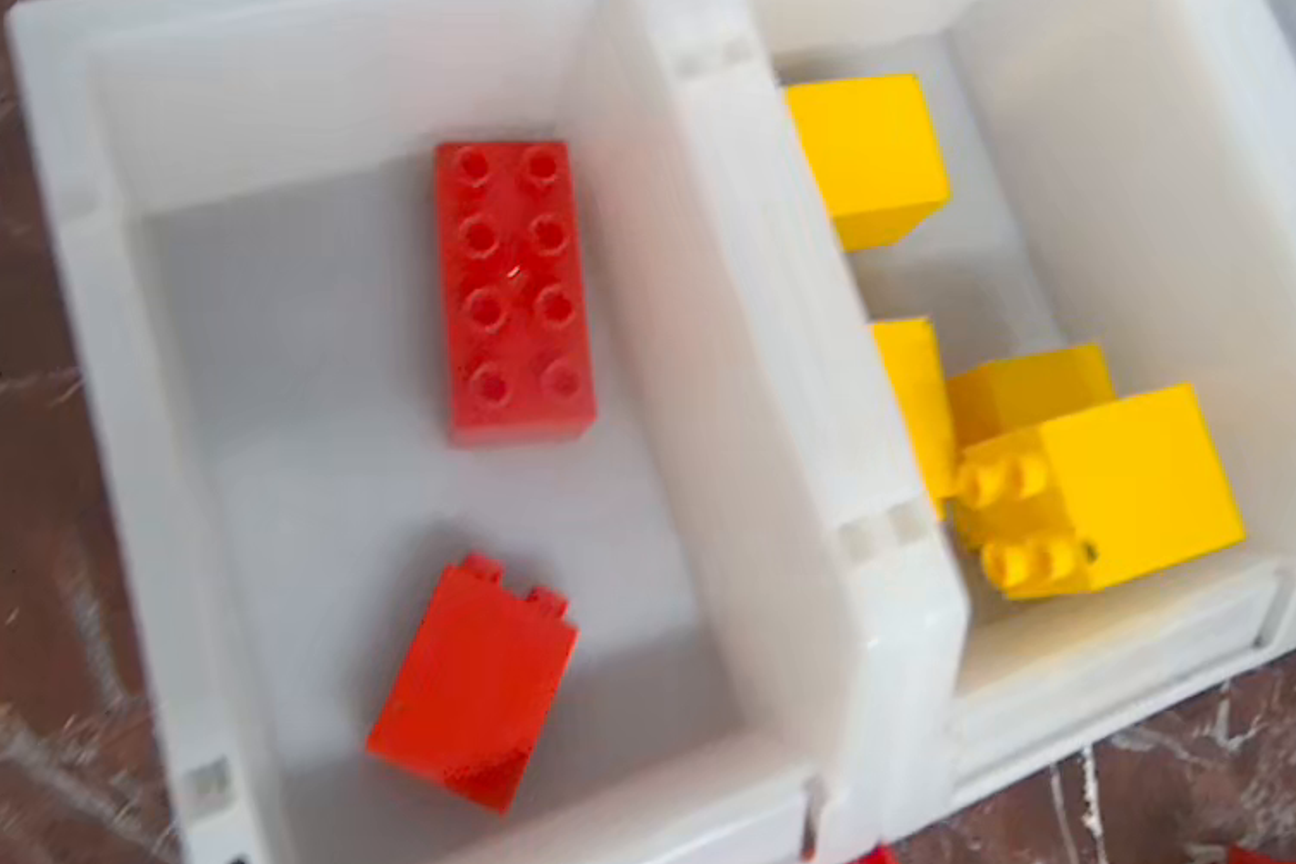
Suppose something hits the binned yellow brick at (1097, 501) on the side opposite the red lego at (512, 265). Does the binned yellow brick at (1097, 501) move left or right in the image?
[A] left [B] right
[A] left
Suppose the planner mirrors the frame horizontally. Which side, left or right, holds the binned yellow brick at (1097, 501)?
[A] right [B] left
[B] left
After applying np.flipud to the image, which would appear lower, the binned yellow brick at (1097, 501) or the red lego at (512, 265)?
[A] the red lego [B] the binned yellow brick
[A] the red lego
